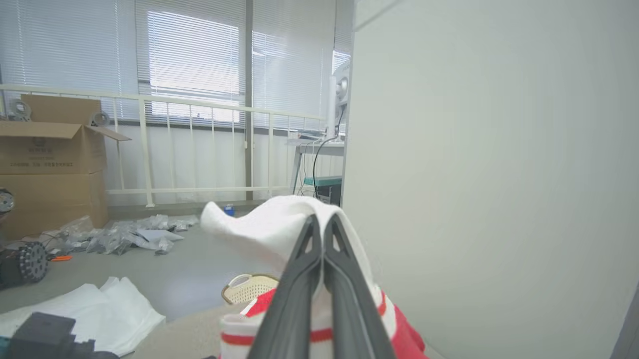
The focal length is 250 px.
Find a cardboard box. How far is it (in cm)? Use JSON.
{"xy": [56, 198], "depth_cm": 157.7}
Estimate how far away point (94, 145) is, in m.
1.713
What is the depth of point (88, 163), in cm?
163.8
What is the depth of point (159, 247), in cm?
149.7
